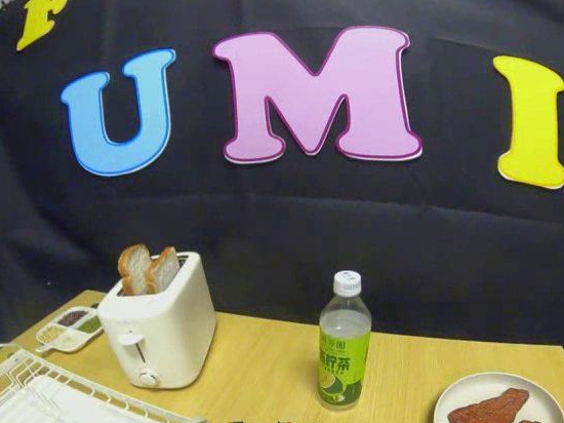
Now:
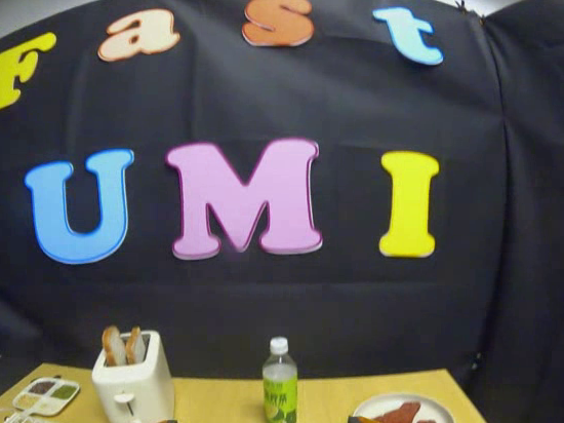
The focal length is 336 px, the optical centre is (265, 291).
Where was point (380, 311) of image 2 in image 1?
[494, 254]
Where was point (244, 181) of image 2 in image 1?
[313, 71]
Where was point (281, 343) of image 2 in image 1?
[351, 280]
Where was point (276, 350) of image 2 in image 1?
[343, 290]
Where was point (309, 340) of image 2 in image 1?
[395, 281]
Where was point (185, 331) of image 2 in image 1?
[238, 255]
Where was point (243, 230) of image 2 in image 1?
[315, 128]
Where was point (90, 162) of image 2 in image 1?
[127, 68]
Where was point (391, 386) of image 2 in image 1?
[494, 361]
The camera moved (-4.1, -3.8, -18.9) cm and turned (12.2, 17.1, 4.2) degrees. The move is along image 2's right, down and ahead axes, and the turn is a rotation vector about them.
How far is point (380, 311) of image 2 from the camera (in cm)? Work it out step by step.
Same point in image 1: (494, 254)
Lens distortion: too large to triangulate
Depth by eye ≈ 80.3 cm
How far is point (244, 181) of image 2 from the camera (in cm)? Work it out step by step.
Same point in image 1: (313, 71)
Lens distortion: too large to triangulate
Depth by eye ≈ 70.6 cm
